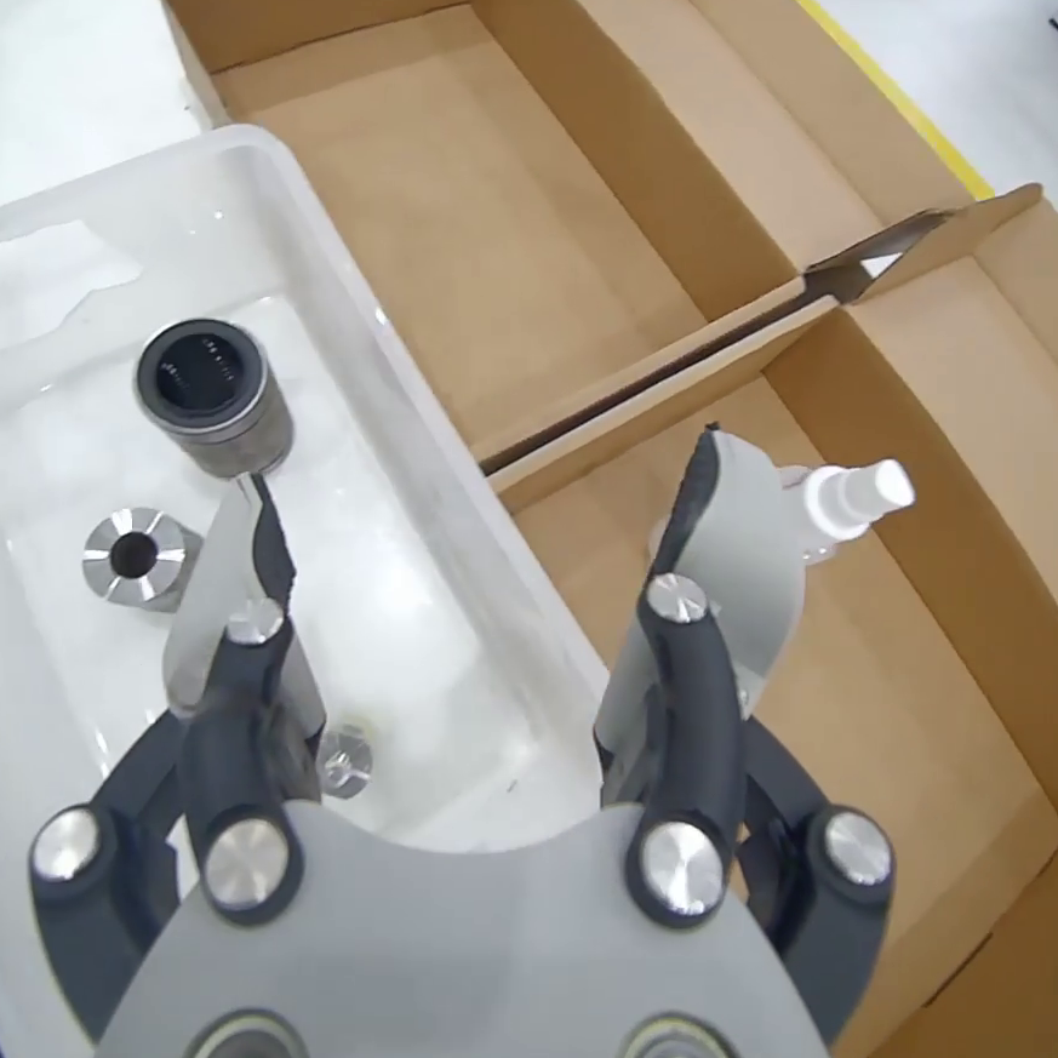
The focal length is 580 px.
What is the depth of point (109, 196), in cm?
22.6
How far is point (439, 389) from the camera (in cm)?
31.0
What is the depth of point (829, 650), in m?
0.296
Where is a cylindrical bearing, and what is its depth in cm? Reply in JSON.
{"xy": [205, 382], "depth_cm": 25.4}
